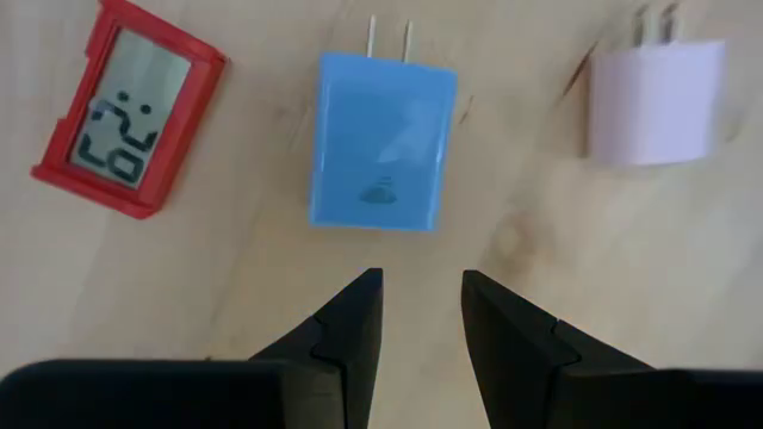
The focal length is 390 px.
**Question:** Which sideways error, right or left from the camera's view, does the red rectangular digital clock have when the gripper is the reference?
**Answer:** left

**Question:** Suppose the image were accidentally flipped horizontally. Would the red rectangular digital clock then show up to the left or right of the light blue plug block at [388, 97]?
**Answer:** right

